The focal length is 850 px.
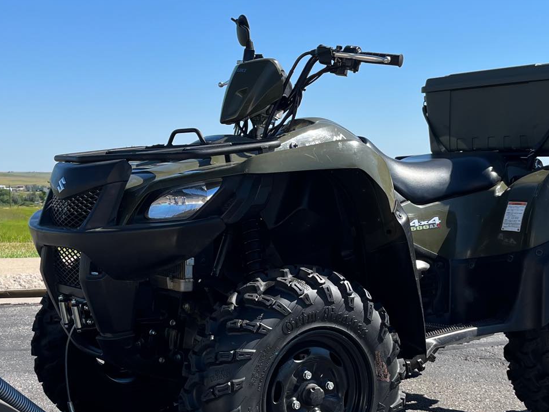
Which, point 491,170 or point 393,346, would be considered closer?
point 393,346

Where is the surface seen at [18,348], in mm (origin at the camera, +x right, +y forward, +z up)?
(-2114, 7077, -1176)

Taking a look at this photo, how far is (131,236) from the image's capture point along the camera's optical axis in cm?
334

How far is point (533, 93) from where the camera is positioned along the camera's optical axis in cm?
496

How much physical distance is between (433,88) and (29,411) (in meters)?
3.28

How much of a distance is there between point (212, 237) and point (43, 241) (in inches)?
31.3

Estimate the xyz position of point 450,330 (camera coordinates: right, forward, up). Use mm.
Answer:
(914, 4383, -641)

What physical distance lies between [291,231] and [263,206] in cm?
47

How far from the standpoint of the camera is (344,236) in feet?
13.4

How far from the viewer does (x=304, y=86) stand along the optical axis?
397cm

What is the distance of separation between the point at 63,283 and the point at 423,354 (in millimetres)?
1735

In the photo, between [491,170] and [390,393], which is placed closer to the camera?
[390,393]

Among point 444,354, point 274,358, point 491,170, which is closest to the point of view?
point 274,358

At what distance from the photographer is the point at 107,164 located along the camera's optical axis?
3.48 meters

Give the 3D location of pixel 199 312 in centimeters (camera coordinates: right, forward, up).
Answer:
(-33, 376, -47)

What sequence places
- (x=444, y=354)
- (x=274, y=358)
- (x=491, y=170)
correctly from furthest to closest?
(x=444, y=354), (x=491, y=170), (x=274, y=358)

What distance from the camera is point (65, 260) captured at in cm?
380

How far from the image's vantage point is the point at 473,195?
4.70 m

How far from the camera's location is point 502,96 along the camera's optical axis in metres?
5.11

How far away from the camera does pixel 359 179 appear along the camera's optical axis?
3.80 meters

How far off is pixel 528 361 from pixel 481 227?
78 centimetres

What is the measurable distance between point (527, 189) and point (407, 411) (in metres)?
1.56

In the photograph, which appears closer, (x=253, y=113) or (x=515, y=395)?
(x=253, y=113)
